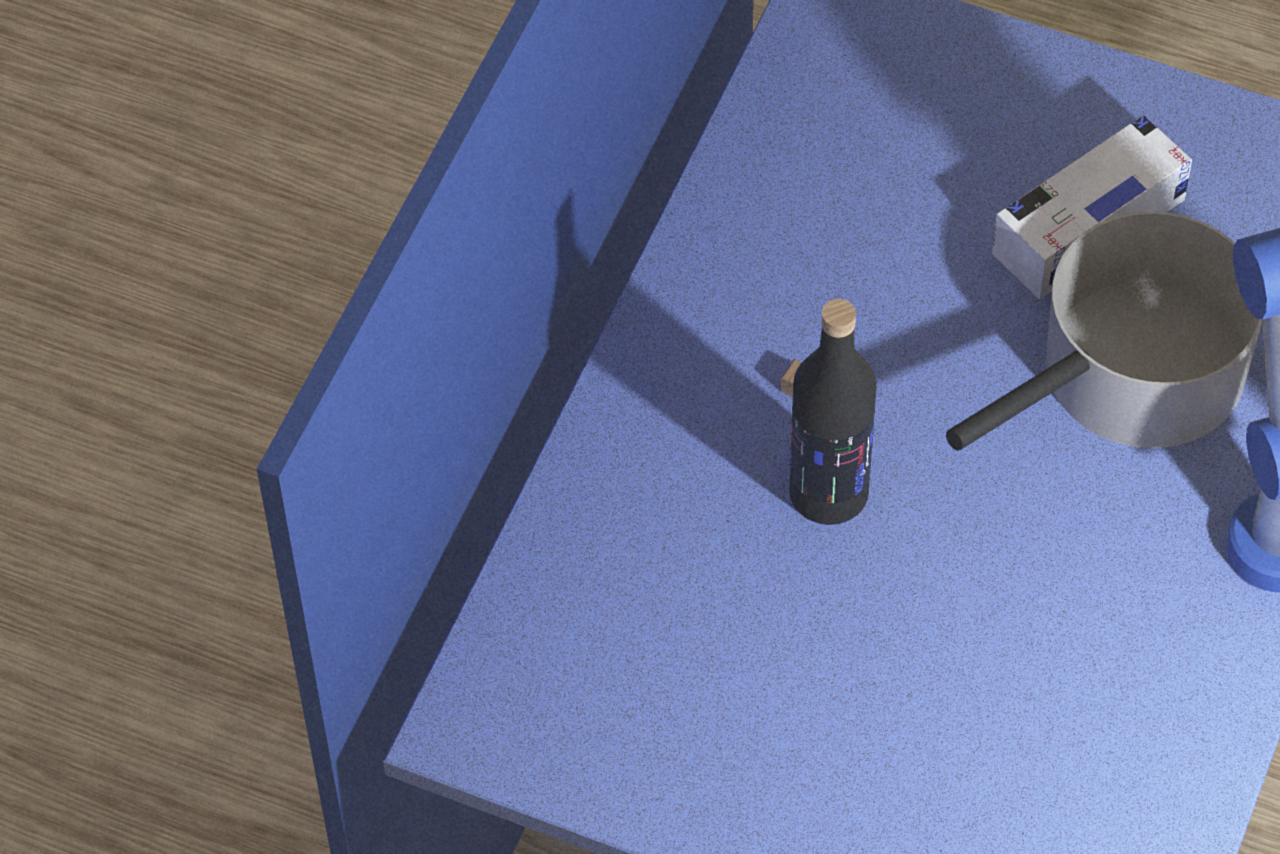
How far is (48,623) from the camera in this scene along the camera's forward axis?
440.8 centimetres

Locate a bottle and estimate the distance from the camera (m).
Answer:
[832,423], 3.341 m

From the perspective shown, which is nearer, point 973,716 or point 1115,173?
point 973,716

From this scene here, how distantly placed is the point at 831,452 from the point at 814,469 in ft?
0.127

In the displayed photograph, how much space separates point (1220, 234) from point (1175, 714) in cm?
47.6

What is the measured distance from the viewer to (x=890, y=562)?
3468 mm

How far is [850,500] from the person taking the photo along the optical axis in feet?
11.361

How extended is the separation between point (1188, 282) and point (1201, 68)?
1.282 metres

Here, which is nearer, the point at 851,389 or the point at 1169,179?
the point at 851,389

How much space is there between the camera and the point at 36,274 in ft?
15.363

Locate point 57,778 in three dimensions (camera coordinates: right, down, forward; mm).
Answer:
(-679, 410, 4296)

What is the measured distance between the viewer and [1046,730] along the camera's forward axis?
337.0 centimetres

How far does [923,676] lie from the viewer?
133.93 inches

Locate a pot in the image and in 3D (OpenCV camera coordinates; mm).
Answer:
(1139,335), at (488, -89, 3597)

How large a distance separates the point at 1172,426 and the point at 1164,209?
277 millimetres

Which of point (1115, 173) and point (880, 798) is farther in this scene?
point (1115, 173)

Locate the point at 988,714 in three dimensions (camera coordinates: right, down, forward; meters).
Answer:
(0.320, 0.264, 3.379)

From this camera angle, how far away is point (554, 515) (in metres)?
3.501

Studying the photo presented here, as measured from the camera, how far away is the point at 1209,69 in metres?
4.833
